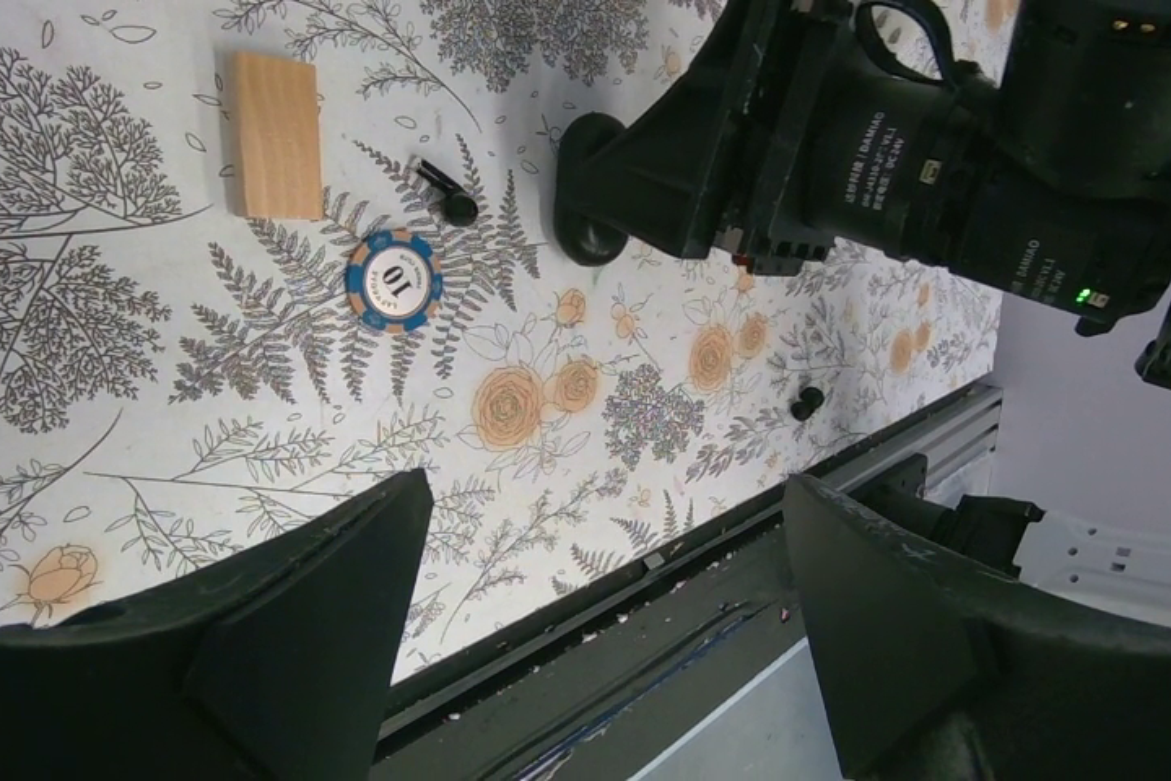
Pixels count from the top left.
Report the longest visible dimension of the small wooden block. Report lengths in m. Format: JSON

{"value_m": 0.049}

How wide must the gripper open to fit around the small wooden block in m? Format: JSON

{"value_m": 0.024}

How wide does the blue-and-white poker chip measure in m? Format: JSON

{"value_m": 0.038}

